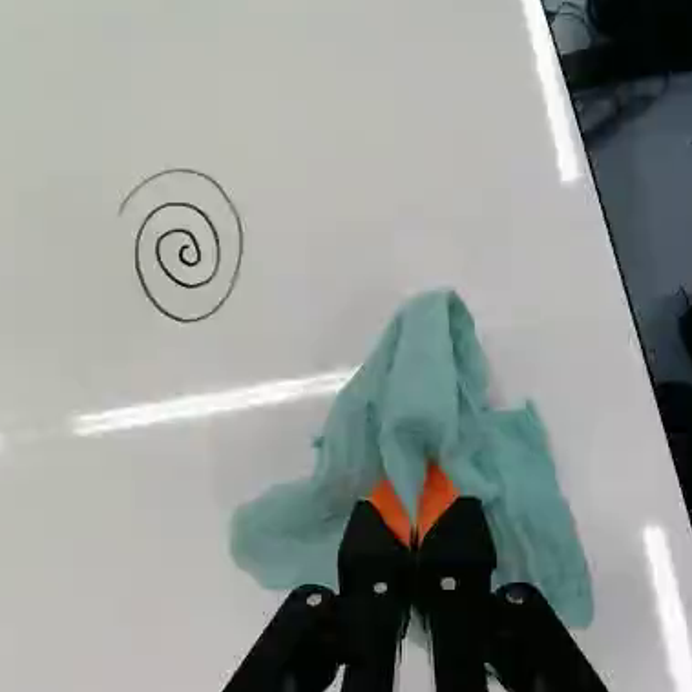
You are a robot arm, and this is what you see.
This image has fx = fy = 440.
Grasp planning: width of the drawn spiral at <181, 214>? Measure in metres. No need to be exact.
0.07 metres
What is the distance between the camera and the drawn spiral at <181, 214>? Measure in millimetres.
283 millimetres
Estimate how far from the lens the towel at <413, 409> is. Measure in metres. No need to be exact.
0.19 metres
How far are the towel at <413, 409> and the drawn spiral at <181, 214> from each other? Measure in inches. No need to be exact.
9 inches
